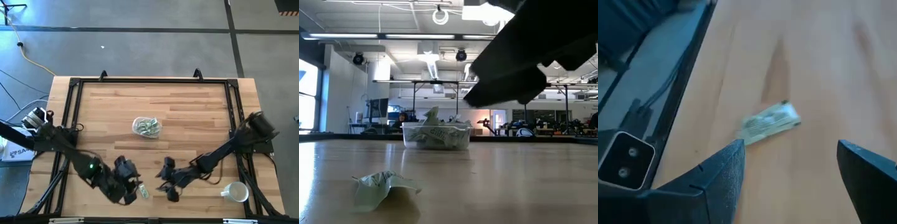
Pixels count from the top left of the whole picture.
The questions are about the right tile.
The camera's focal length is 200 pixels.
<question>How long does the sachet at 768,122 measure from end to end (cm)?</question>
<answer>6.5 centimeters</answer>
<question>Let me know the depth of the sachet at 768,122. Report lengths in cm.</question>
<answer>20.3 centimeters</answer>
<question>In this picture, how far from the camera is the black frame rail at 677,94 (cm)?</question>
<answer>26.9 centimeters</answer>
